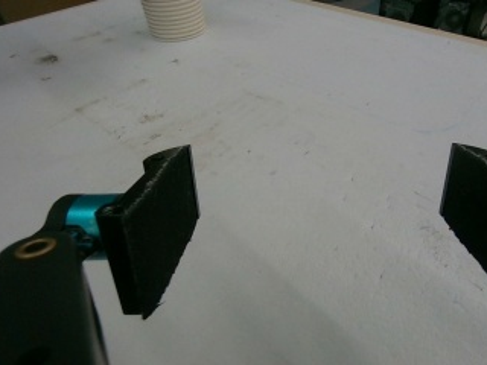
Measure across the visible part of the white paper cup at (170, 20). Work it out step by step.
True size ~ 6.8 cm
Opposite edges: (146, 20), (203, 20)
Size in the image = 203 - 146 = 57 px
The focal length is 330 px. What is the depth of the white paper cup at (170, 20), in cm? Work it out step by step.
Depth = focal length * true size / size in the image = 330 * 6.8 / 57 = 39.4 cm
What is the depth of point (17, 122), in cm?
29.4
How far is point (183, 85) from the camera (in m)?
0.334
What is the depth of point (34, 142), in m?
0.273
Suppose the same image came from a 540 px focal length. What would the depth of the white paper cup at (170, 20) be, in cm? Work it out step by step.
Depth = focal length * true size / size in the image = 540 * 6.8 / 57 = 64.4 cm
